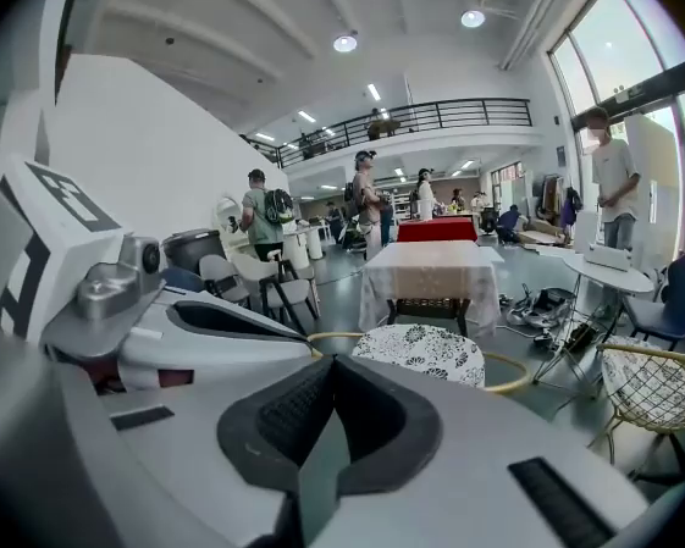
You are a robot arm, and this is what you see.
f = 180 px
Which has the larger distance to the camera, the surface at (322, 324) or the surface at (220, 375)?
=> The surface at (322, 324).
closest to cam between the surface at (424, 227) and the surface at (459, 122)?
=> The surface at (424, 227).
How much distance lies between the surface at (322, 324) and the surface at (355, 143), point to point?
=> 4.9 metres.
